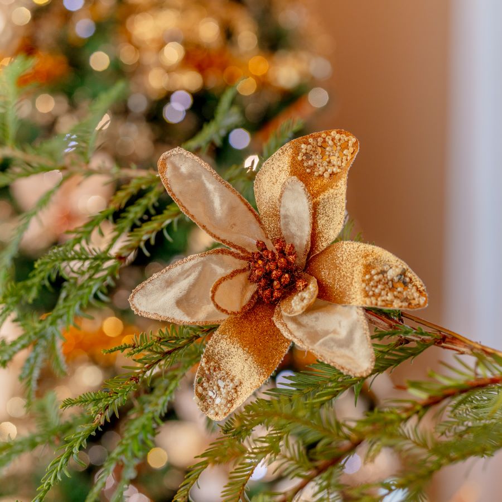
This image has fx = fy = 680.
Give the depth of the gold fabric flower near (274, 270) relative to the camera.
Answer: 452 mm
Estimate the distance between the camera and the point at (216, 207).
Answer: 472 mm
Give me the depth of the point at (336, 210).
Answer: 455 mm
